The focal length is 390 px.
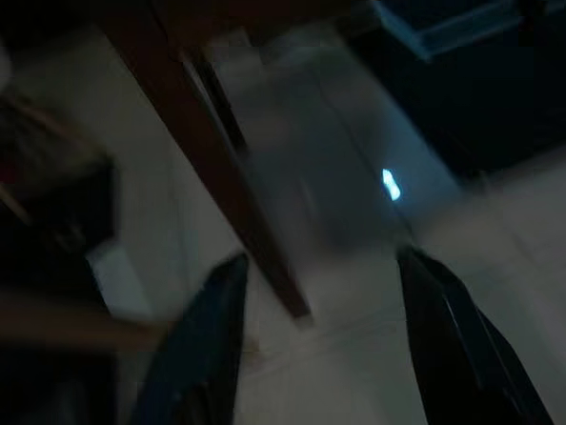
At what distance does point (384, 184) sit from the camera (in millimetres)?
968

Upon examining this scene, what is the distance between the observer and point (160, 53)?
336mm

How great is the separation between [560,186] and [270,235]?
717 mm

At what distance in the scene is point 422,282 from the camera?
0.090m

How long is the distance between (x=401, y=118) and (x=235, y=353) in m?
1.093

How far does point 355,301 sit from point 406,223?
0.730ft

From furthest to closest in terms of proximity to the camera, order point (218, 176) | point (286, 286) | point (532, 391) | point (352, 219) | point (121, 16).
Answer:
point (352, 219) → point (286, 286) → point (218, 176) → point (121, 16) → point (532, 391)

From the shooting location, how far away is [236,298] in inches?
3.70

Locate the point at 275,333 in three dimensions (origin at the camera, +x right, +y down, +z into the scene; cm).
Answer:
(-1.6, 26.0, 83.3)

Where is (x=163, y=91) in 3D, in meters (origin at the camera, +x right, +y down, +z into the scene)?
(-0.112, -0.113, 0.364)

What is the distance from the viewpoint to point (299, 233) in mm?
948

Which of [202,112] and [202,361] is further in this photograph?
[202,112]

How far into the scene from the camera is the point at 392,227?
0.899m

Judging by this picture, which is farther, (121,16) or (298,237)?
(298,237)

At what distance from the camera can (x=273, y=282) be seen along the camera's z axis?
635 mm

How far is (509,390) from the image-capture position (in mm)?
61

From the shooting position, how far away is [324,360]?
30.82 inches

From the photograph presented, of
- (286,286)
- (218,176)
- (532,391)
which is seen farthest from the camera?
(286,286)

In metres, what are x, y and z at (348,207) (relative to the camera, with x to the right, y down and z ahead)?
(0.162, -0.013, 0.958)

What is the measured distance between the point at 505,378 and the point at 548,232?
91.6cm

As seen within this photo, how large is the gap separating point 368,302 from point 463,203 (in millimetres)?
327

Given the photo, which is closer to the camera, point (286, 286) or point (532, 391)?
point (532, 391)

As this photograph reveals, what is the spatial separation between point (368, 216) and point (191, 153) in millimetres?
603
